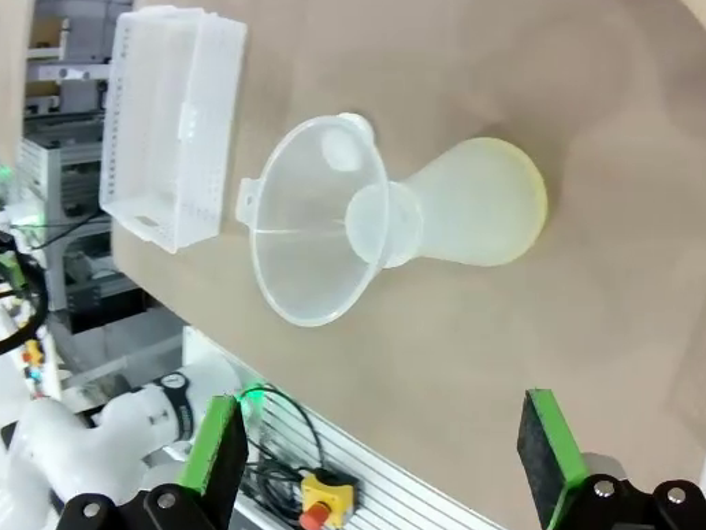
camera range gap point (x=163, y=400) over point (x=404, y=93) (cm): 34
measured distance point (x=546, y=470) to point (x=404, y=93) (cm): 38
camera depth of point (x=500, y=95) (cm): 38
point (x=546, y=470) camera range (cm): 10
